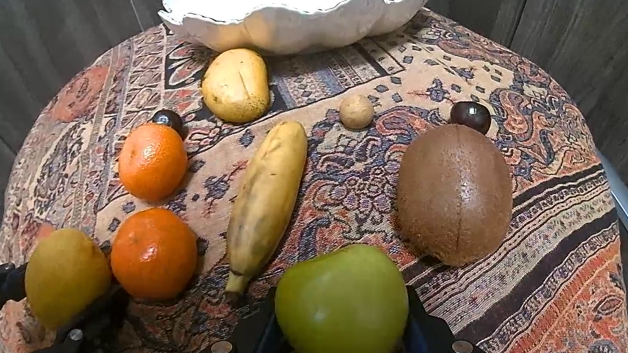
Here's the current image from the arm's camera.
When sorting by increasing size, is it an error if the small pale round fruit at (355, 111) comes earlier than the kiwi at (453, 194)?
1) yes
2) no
2)

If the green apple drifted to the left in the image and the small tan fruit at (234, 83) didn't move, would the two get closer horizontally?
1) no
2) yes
2)

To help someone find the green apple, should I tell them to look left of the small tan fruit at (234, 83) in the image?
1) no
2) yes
1)

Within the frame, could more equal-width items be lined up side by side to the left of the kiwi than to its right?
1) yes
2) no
1)

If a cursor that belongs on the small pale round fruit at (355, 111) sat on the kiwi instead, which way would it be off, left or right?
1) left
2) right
2)

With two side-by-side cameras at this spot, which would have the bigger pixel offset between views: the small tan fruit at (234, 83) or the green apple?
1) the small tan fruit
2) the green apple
2)

